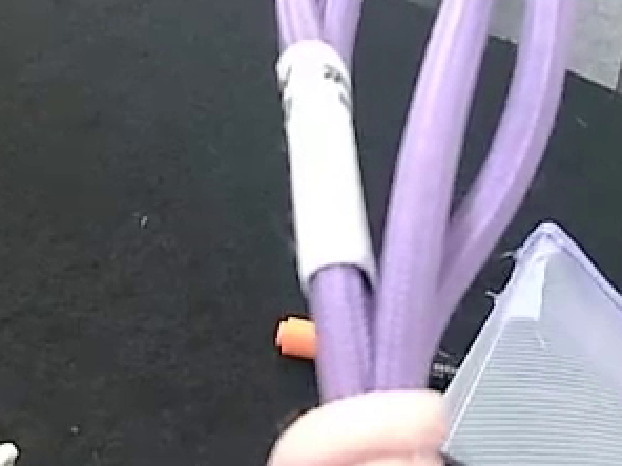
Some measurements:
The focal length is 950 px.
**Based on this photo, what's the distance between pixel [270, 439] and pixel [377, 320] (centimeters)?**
~17.7 cm.

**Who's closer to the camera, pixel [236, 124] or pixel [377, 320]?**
Pixel [377, 320].

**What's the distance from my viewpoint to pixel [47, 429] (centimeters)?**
~27.4 cm.

